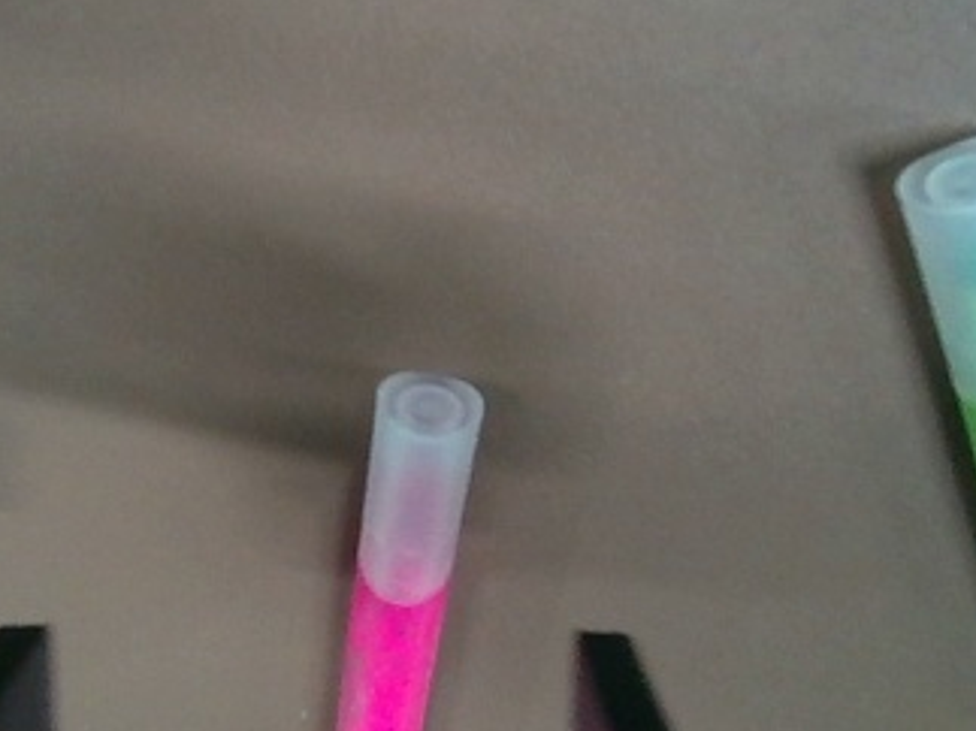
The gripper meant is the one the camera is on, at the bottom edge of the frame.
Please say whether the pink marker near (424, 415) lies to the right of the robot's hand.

Yes

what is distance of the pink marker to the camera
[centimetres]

16.8 cm

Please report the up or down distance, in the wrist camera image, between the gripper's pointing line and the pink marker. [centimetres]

4.3 cm up

